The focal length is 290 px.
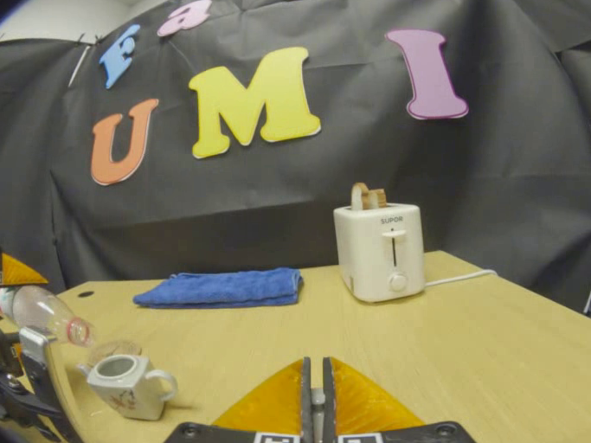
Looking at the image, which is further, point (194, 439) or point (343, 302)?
point (343, 302)

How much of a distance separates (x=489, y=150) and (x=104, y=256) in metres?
1.266

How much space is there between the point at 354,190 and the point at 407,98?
32.9 cm

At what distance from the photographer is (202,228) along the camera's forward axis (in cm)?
78.6

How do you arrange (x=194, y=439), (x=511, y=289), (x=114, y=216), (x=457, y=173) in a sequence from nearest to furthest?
(x=194, y=439) < (x=511, y=289) < (x=457, y=173) < (x=114, y=216)

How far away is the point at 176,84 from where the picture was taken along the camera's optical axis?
2.632 feet

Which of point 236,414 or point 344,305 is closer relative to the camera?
point 236,414

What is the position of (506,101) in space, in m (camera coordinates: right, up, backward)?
(0.549, 0.394, -0.548)

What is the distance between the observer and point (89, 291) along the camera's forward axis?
748mm

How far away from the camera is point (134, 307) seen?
556mm

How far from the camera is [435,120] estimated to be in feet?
2.035

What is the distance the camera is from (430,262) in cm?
62.8

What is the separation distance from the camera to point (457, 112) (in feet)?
1.964

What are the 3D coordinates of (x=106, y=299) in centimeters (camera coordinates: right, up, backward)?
(-52.2, -22.0, -62.7)

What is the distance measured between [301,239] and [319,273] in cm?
11.9

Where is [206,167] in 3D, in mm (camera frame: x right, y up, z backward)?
(-253, 181, -779)

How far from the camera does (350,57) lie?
0.659 metres

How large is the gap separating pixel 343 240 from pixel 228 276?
290 millimetres

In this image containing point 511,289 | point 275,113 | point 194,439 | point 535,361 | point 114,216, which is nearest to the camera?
point 194,439

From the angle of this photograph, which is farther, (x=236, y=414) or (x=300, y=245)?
(x=300, y=245)

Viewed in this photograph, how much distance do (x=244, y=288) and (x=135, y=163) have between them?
0.636 m

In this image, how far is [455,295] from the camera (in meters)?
0.418

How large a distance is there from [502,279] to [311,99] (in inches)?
25.97
